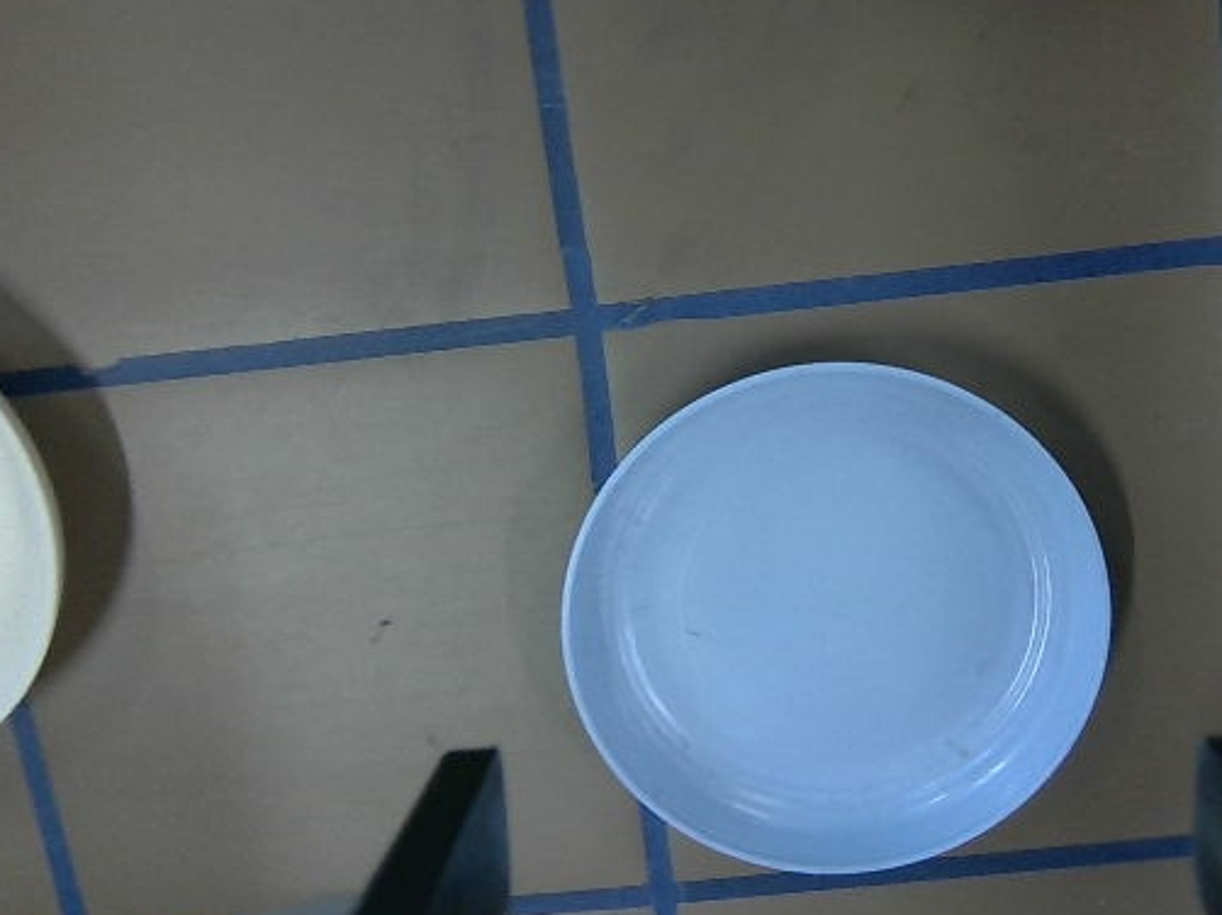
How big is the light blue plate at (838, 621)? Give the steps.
True span ≈ 19.8 cm
Opposite edges: (563, 618), (1108, 618)
Apparent span = 1108 - 563 = 545 px
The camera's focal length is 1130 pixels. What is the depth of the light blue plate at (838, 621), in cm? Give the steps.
Depth = focal length · true span / apparent span = 1130 · 19.8 / 545 = 41.1 cm
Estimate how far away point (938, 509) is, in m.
0.42
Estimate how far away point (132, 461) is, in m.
0.42
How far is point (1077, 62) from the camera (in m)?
0.39
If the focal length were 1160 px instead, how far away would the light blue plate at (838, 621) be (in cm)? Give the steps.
Depth = focal length · true span / apparent span = 1160 · 19.8 / 545 = 42.1 cm
